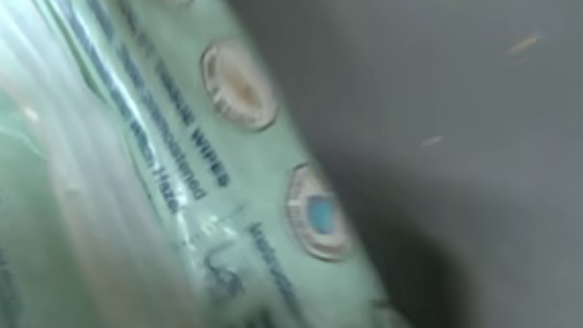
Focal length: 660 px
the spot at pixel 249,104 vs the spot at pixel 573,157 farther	the spot at pixel 573,157
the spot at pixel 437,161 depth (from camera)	12.4 cm
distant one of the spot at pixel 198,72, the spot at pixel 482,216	the spot at pixel 482,216
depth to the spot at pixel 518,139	12.6 cm
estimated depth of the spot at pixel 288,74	12.0 cm
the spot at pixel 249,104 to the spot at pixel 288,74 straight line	3.5 cm
